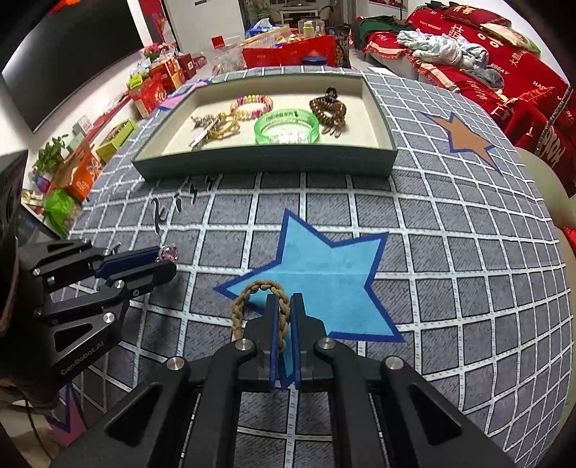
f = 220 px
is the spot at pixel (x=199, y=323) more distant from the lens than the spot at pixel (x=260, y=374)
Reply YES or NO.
YES
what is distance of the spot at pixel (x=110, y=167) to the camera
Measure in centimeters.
28.3
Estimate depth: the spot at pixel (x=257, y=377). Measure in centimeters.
6.6
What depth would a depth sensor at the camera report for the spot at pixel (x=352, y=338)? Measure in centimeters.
13.6
